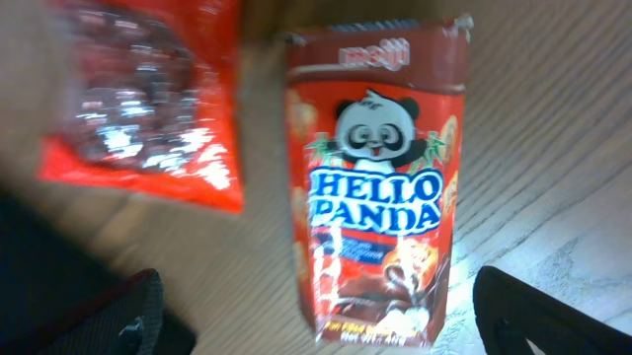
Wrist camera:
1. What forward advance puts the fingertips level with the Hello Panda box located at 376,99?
48 millimeters
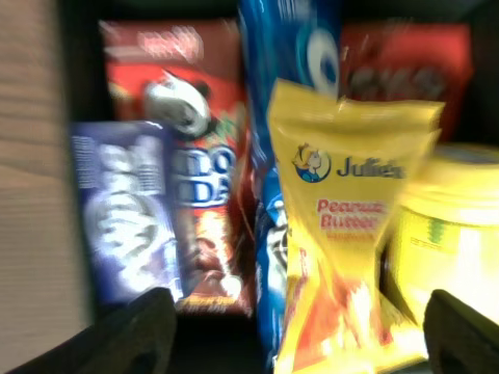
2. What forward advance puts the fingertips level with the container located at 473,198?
39 millimeters
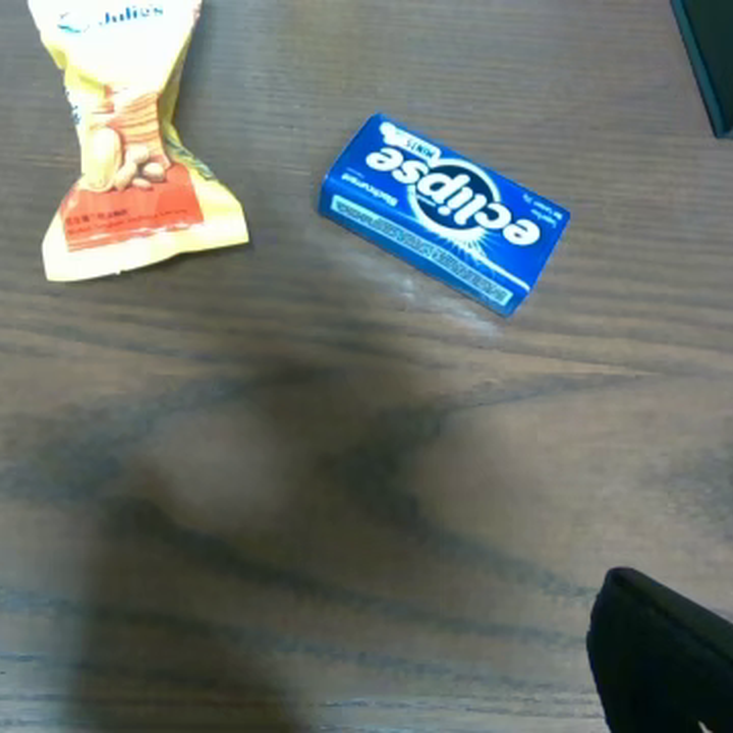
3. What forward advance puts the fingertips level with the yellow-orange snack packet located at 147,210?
140 millimeters
